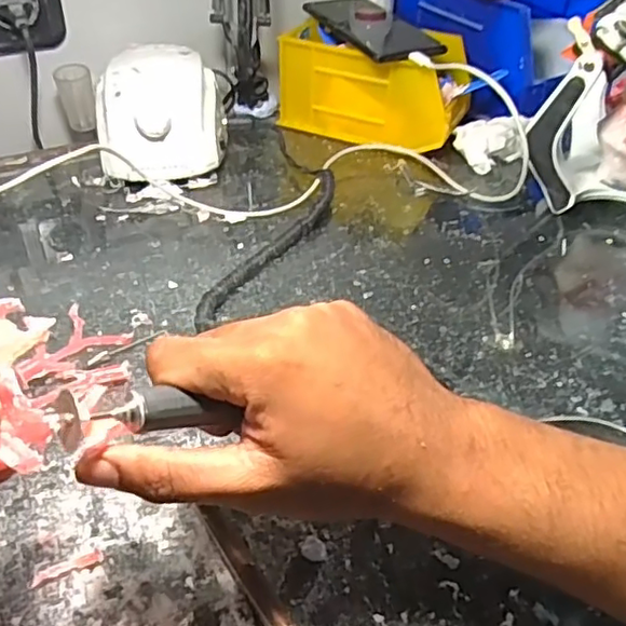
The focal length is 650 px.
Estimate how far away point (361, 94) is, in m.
0.60
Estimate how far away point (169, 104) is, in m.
0.54
